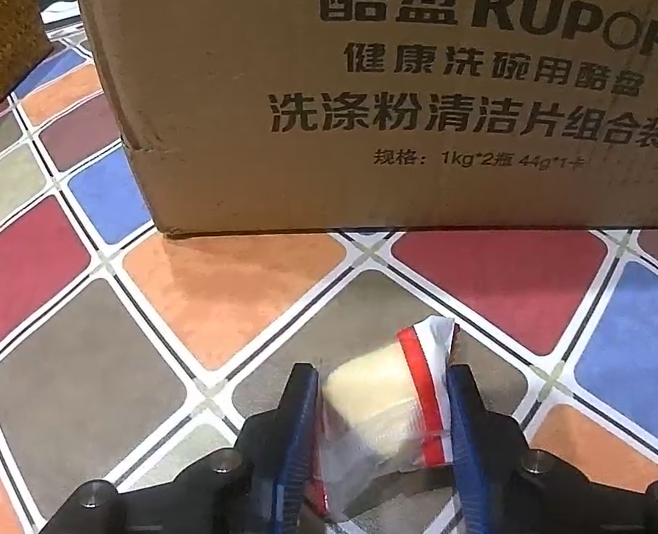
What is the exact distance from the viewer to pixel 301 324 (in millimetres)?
144

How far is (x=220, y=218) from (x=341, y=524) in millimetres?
108

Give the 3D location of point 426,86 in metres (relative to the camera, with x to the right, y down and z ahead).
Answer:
(0.026, -0.050, 0.115)

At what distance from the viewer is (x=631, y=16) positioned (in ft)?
0.288

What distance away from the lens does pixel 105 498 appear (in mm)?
69

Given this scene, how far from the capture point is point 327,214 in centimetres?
15.8

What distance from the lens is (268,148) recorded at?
0.134m

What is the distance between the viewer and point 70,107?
25.5 cm

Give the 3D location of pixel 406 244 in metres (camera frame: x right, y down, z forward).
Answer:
(0.028, -0.008, 0.162)

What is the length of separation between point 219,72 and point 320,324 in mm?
82

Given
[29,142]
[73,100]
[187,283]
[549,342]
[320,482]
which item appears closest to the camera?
[320,482]

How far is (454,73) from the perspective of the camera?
111 mm

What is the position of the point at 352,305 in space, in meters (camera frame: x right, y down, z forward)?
(0.008, 0.013, 0.147)

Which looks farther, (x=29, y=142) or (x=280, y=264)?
(x=29, y=142)

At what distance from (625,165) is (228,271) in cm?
14.7

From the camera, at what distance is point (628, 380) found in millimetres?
121

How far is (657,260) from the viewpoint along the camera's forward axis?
151 millimetres

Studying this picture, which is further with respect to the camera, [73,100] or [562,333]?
[73,100]

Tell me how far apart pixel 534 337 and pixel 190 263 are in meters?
0.123

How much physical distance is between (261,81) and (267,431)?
0.290ft

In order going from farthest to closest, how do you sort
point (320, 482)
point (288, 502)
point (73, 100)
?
point (73, 100) > point (320, 482) > point (288, 502)

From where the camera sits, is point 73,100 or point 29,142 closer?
point 29,142

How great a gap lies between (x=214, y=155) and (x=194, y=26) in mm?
44
